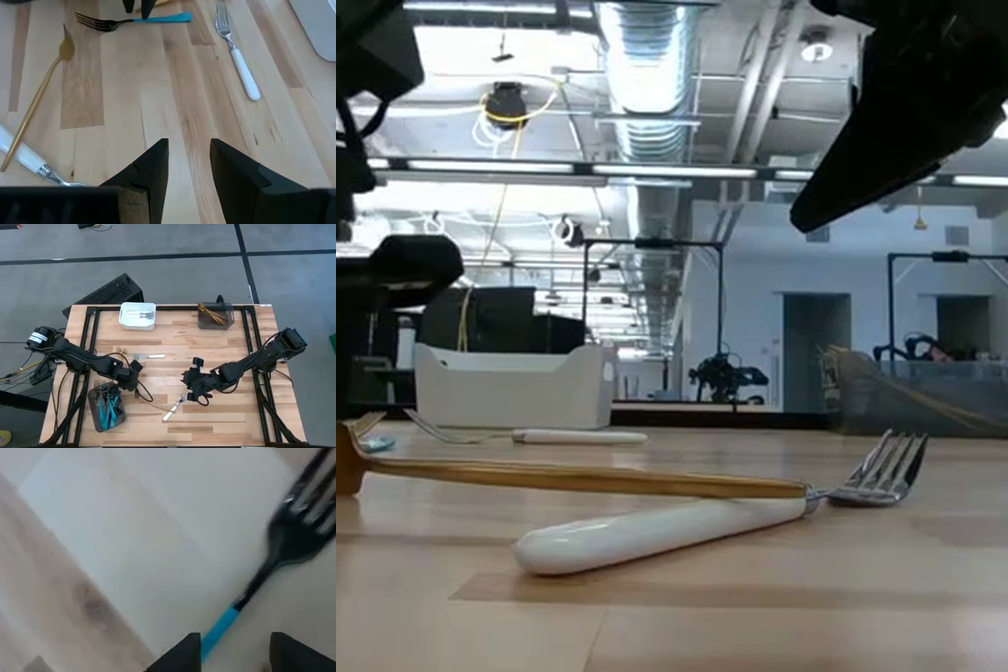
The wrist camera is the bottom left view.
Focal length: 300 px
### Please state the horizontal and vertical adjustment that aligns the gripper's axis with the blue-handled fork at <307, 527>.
right by 2.6 centimeters, up by 4.1 centimeters

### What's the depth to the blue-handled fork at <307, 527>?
10.8 centimeters

